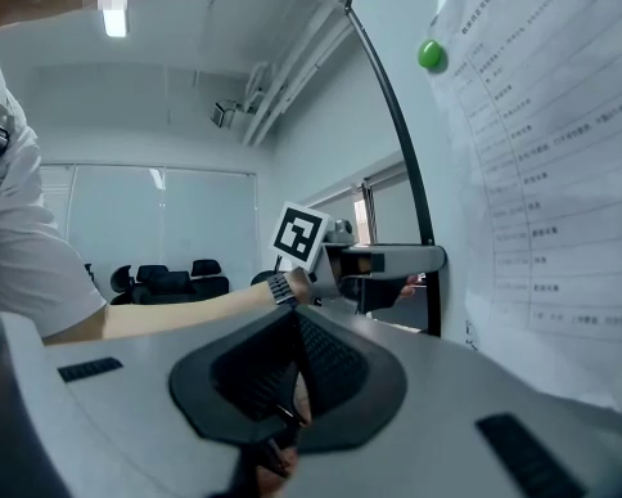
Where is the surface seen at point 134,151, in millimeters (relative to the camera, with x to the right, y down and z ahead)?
(-2119, -1095, 1581)

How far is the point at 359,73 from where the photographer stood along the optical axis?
1118mm

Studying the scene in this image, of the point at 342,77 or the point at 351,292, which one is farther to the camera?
the point at 342,77

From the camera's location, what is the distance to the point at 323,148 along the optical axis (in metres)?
1.62

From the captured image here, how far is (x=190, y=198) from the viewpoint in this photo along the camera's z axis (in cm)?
200.4

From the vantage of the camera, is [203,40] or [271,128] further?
[271,128]

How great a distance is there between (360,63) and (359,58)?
59mm

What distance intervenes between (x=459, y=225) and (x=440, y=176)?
0.06 m

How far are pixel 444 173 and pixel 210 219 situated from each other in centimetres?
239.5

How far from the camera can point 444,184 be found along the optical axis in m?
0.18

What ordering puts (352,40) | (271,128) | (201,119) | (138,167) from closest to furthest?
(352,40), (138,167), (201,119), (271,128)

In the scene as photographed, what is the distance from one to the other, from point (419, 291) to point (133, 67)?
4.11 metres

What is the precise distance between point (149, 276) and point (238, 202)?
1.34 meters

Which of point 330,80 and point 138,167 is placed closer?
point 330,80

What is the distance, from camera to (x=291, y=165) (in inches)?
83.90

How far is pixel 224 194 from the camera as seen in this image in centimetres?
221.5

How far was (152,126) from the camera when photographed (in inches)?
65.17

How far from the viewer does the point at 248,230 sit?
238.1 centimetres

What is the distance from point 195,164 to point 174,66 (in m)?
1.43

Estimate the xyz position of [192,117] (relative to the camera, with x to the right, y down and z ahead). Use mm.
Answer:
(-1574, -1703, 1915)

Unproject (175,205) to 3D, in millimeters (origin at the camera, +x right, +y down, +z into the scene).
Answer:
(-1584, -467, 1912)

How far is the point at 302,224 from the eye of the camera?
0.711 feet

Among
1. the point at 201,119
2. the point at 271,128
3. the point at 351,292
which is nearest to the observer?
the point at 351,292
